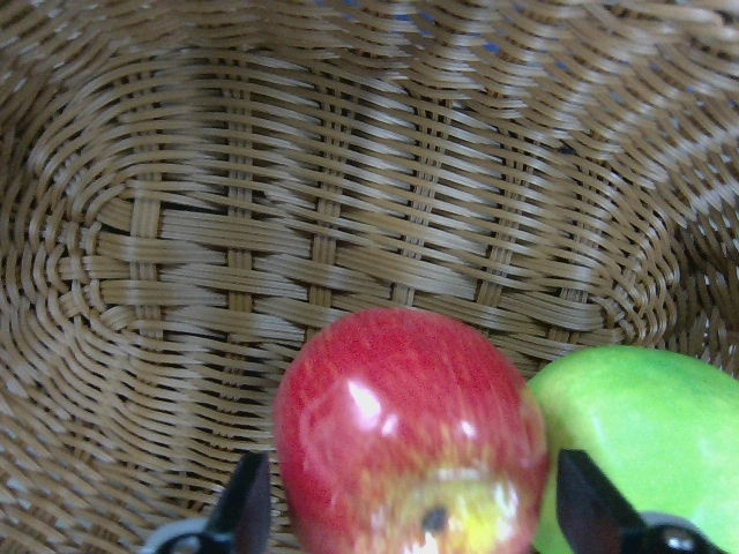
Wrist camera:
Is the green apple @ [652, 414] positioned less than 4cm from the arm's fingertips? no
